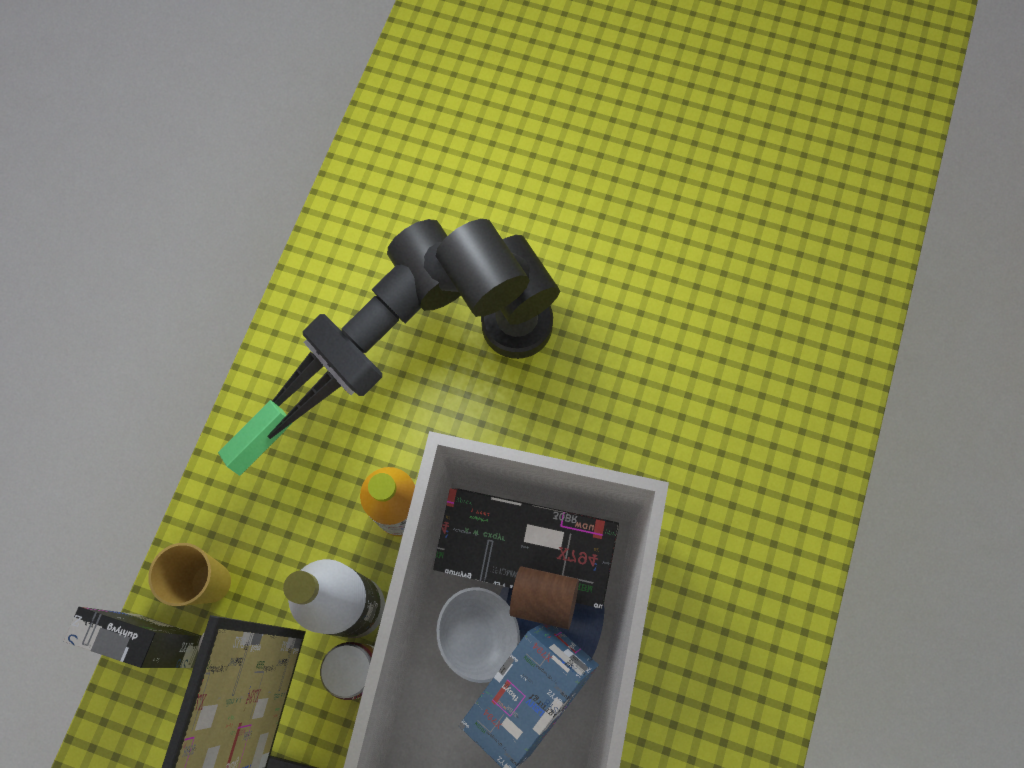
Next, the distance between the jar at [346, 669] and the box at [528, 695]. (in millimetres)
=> 218
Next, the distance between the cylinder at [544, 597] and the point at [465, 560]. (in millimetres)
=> 115
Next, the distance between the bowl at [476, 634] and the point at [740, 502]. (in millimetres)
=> 390
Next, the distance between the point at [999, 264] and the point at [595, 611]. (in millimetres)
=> 1551
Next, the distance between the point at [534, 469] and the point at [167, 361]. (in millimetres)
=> 1321
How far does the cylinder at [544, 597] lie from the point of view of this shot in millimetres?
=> 960
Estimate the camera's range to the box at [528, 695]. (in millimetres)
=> 933
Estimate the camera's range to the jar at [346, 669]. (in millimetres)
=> 1018
